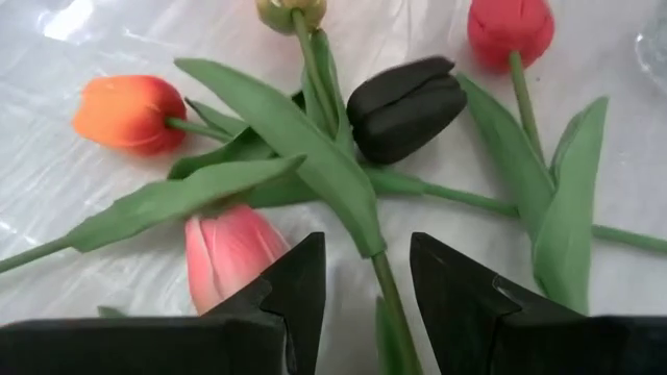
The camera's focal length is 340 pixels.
**Would the pink tulip seen at x=235, y=243 survive a crop that discards everything to the left of the gripper?**
No

**In image coordinates where y increases downward, which object has the smaller y value: the black tulip seen at x=406, y=103 or the pink tulip seen at x=235, y=243?**
The black tulip

**Setting something down next to the pink tulip seen at x=235, y=243 but not between the pink tulip seen at x=235, y=243 and the black tulip seen at x=406, y=103, which side of the pink tulip seen at x=235, y=243 should it go, right or left?**
Left

**When handing tools across in bottom-to-top image order, which of the black tulip seen at x=406, y=103 or the pink tulip seen at x=235, y=243 passes over first?**
The pink tulip

